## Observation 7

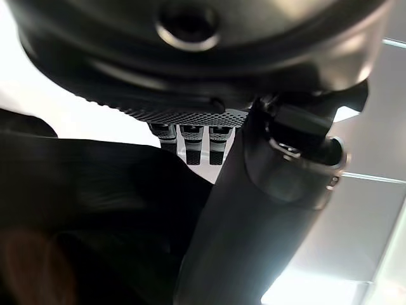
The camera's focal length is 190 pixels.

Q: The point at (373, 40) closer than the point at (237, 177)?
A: Yes.
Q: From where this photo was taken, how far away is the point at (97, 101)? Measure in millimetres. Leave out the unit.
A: 61
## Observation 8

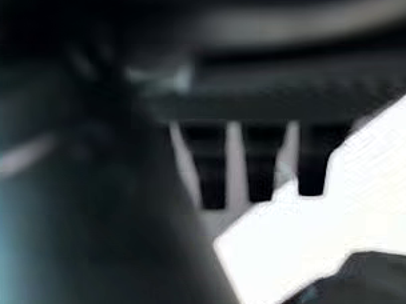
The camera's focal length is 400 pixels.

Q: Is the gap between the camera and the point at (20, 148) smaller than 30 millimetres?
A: No.
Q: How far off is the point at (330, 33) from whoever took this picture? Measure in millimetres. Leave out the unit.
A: 61
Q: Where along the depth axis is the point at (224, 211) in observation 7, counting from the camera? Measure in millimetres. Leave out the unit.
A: 75
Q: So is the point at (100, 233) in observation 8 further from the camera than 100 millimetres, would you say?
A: No.
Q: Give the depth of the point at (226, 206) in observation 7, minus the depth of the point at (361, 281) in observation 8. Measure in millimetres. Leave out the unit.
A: -144
